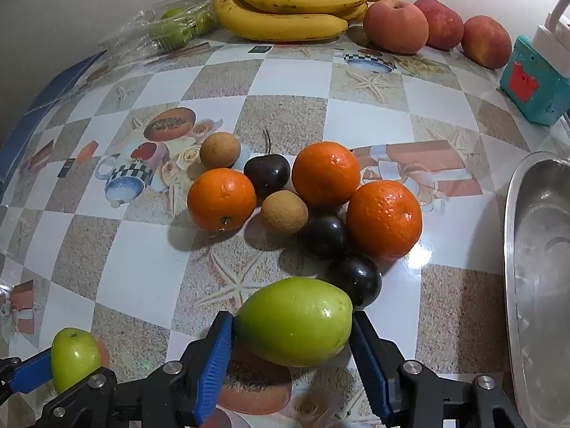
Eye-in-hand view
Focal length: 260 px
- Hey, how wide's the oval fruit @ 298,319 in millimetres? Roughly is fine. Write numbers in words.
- forty-nine millimetres
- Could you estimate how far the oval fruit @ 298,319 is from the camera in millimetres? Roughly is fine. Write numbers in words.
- ninety-seven millimetres
